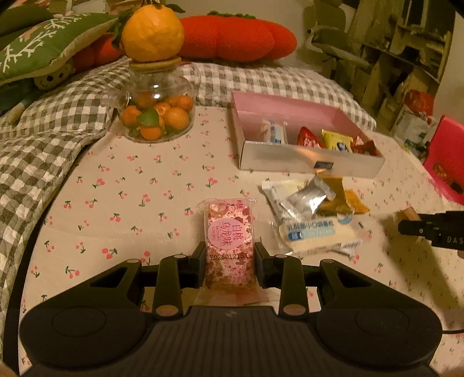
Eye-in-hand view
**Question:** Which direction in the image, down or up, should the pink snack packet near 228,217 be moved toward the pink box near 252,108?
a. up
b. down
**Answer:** a

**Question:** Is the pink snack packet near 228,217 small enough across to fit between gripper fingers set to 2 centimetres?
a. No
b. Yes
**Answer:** a

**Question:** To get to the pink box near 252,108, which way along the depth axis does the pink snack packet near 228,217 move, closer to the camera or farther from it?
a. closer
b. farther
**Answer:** b

